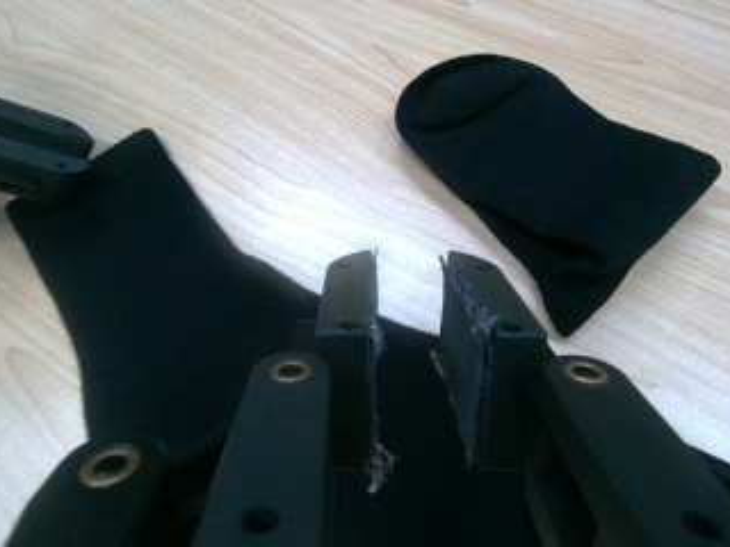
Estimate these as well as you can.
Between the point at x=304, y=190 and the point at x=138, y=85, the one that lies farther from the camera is the point at x=138, y=85.
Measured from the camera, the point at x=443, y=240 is 20.8 centimetres away.
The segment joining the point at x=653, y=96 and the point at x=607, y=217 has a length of 9.3 centimetres.
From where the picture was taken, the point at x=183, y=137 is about 24.6 centimetres away.
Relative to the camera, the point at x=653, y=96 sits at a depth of 24.0 centimetres.
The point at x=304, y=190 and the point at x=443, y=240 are 6.7 centimetres apart.
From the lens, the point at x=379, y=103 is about 24.9 centimetres away.
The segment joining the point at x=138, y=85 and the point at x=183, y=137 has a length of 5.2 centimetres.
